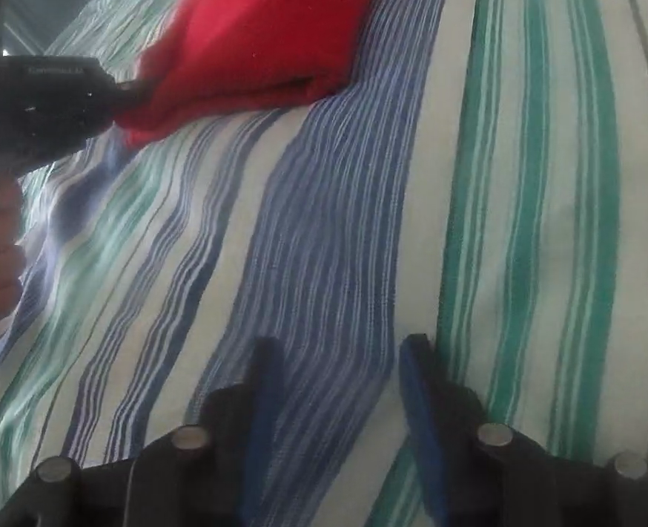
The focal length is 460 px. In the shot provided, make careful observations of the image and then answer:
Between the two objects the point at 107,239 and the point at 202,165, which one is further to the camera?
the point at 107,239

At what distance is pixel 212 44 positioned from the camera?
0.207 meters

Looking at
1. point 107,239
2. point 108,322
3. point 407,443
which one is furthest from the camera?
point 107,239

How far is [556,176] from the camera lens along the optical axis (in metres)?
0.097

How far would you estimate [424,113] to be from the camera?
0.132m

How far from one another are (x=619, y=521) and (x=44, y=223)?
346mm

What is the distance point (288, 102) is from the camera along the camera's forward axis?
0.588ft

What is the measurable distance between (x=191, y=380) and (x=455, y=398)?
0.082m

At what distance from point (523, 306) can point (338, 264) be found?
0.053 m

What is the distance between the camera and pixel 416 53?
14.7 centimetres

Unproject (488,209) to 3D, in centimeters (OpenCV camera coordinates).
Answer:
(4.0, -1.3, 10.7)

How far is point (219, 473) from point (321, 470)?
39 millimetres

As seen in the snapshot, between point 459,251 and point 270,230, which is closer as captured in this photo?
point 459,251

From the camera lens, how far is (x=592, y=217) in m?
0.088

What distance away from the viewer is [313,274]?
5.10 inches

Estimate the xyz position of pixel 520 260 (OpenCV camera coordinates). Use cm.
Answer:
(4.4, 0.0, 9.6)

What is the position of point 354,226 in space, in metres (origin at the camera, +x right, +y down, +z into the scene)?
(0.008, -0.010, 0.128)

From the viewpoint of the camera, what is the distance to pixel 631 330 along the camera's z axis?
2.92 inches

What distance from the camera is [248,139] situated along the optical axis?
0.176 meters

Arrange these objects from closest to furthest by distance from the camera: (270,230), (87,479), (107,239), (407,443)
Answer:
(87,479) < (407,443) < (270,230) < (107,239)

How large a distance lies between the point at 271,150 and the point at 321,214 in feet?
0.139

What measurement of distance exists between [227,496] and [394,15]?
179 millimetres
